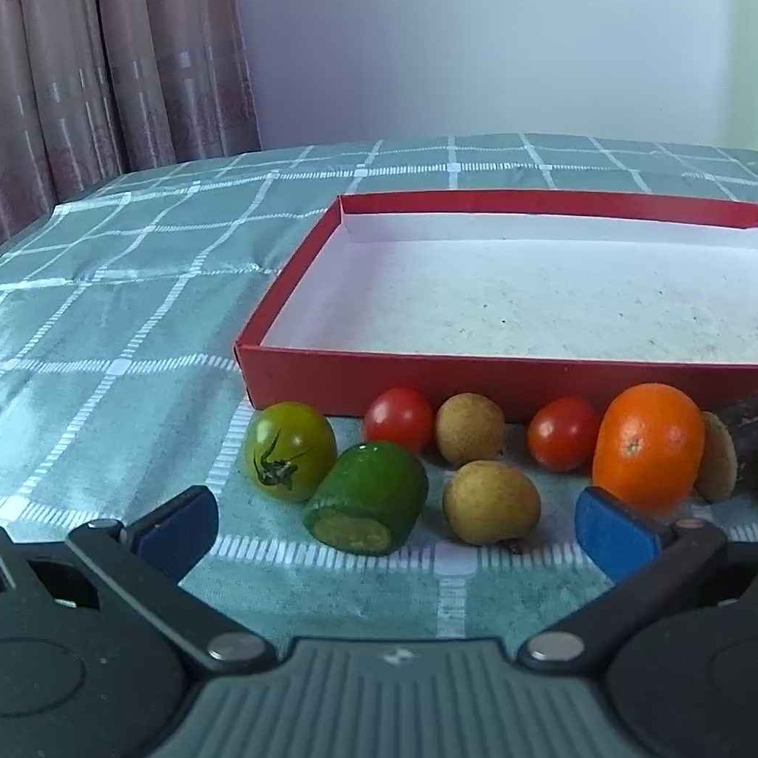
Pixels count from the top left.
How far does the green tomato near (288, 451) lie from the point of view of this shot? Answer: About 6.9 inches.
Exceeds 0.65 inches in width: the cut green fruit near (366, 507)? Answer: Yes.
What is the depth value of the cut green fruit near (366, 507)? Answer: About 6.1 inches.
